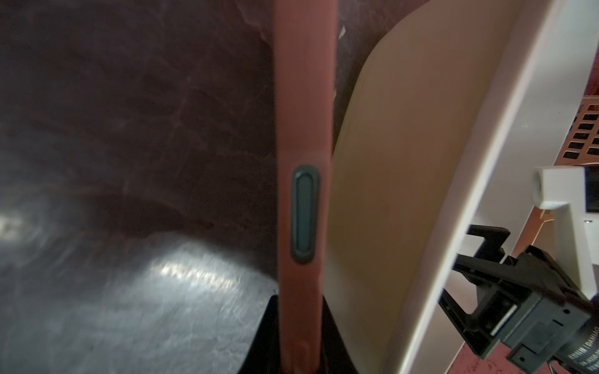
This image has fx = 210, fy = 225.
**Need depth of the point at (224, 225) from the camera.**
10.4 cm

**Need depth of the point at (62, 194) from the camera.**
6.6 cm

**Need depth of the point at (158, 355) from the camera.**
10.2 cm

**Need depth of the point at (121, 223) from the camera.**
7.8 cm

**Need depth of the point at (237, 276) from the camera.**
11.8 cm

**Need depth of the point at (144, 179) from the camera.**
7.8 cm

